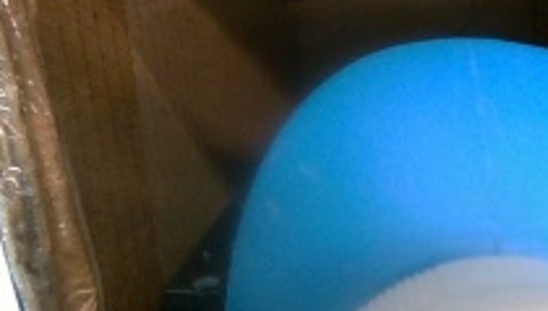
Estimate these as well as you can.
distance the surface at <364, 24> and the surface at <79, 223>
A rough figure will do.
0.15 meters.
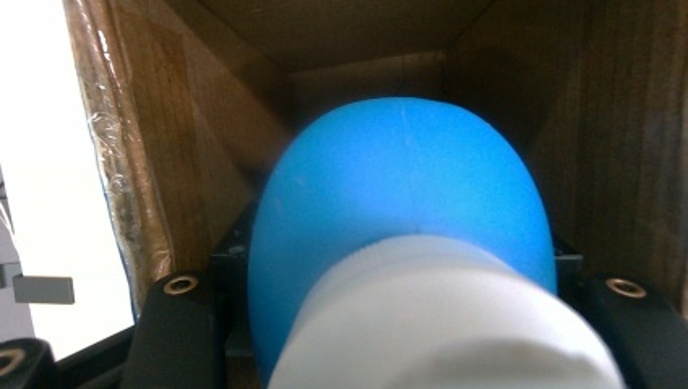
distance the surface at <620, 17> and the surface at <226, 51>
A rough figure will do.
0.10 meters.
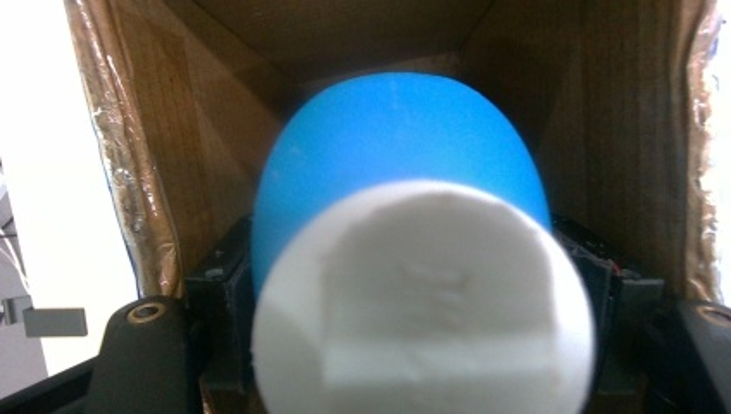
distance the surface at <578, 226> and the surface at <166, 294>
A rough figure will do.
0.08 meters.
